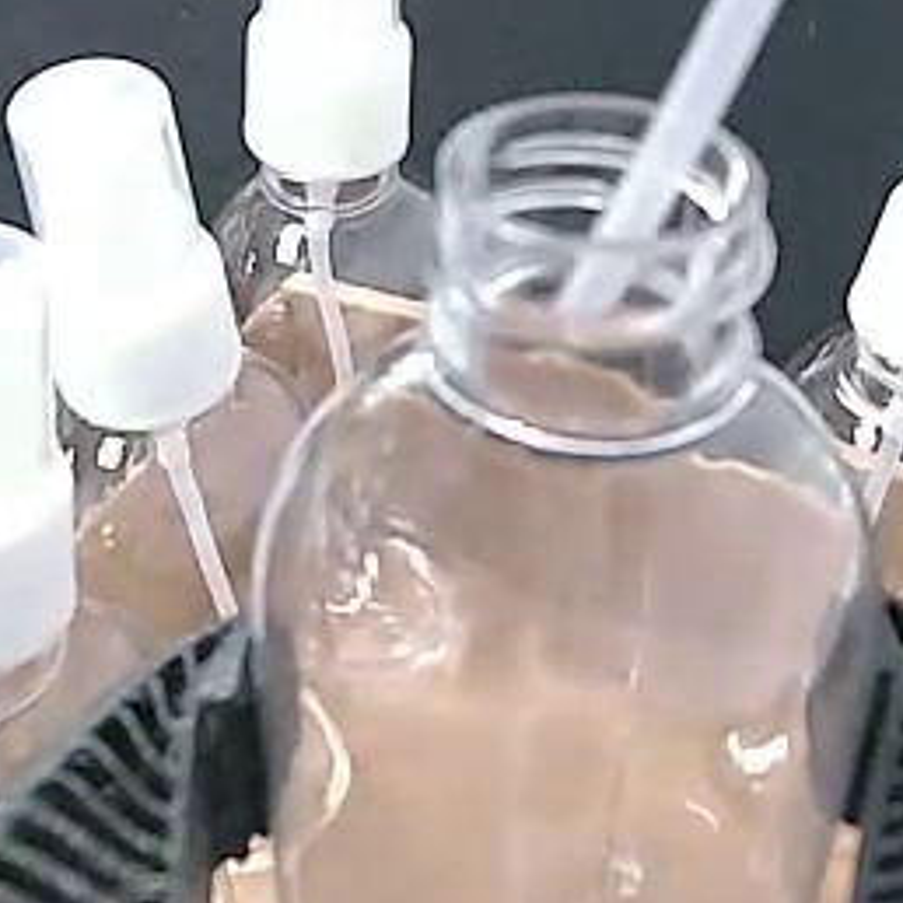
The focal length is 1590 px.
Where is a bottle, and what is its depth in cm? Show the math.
Location: (565, 768)
Edge pixels: (257, 661), (873, 661)
Apparent span = 873 − 257 = 616 px
Actual span ≈ 4.5 cm
Distance = focal length × actual span / apparent span = 1590 × 4.5 / 616 = 11.6 cm
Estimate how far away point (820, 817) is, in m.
0.119
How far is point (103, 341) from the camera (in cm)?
17.2
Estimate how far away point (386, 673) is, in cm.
11.4
